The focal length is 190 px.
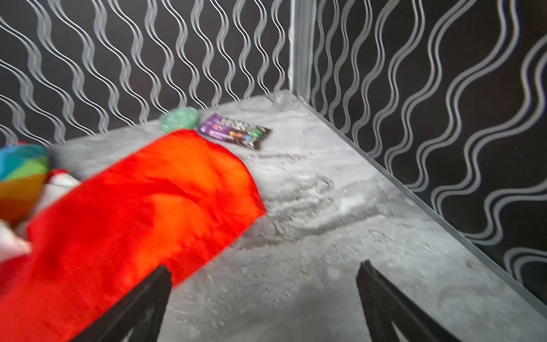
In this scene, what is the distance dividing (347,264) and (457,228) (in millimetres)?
178

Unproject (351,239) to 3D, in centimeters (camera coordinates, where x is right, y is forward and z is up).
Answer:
(9.0, 19.5, -7.0)

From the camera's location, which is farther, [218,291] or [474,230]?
[474,230]

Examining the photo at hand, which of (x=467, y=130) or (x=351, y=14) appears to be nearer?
(x=467, y=130)

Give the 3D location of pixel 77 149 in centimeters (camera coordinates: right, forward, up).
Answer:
(-34.0, 34.9, 2.9)

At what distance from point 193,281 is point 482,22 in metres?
0.34

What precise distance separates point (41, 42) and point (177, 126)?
0.820 ft

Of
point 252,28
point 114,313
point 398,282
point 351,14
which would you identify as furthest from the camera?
point 252,28

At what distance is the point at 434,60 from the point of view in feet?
0.70

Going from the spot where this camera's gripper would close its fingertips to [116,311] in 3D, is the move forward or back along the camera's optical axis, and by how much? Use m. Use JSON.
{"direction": "back", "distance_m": 0.029}

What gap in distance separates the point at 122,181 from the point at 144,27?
0.959ft

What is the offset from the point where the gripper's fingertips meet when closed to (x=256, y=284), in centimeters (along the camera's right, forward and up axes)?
(-0.5, 7.8, -4.9)

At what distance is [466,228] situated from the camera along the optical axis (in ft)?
0.75

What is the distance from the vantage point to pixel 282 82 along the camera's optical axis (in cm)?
49.3

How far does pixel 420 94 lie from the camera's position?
0.24 meters

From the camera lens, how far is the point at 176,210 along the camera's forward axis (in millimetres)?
195

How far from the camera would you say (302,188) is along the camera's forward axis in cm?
24.7

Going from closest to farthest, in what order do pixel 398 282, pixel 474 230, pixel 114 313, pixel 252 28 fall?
pixel 114 313
pixel 398 282
pixel 474 230
pixel 252 28

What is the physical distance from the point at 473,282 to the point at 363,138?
0.24m

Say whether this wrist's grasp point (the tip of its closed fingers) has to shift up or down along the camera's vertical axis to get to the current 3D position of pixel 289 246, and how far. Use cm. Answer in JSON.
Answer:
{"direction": "down", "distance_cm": 2.6}

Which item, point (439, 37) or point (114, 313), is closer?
point (114, 313)

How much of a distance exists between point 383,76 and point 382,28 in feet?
0.19

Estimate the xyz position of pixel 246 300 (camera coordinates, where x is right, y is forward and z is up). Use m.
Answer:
(-0.015, 0.164, -0.108)

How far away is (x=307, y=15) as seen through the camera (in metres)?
0.40

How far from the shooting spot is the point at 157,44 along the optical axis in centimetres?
37.0

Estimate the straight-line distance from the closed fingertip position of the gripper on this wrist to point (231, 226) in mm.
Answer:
105

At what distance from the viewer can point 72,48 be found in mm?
334
